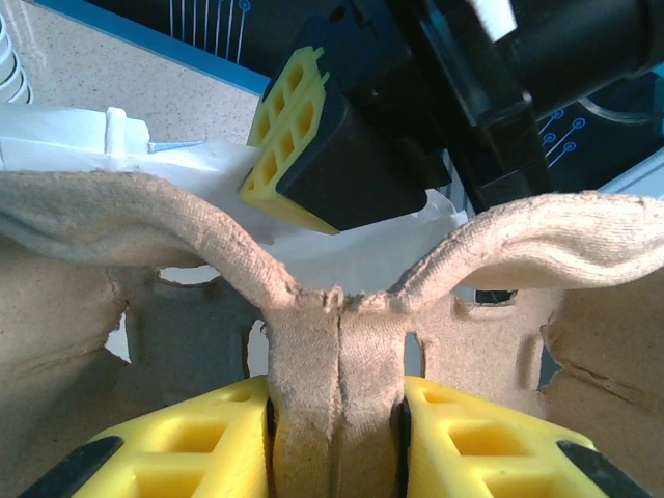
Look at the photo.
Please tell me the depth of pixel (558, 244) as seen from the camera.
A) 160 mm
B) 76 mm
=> B) 76 mm
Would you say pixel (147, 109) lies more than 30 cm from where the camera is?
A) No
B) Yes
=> B) Yes
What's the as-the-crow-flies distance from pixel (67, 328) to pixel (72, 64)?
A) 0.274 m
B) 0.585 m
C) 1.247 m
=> B) 0.585 m
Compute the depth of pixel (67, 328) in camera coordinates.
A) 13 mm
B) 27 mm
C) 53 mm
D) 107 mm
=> D) 107 mm
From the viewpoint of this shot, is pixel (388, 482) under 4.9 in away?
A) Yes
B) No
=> A) Yes
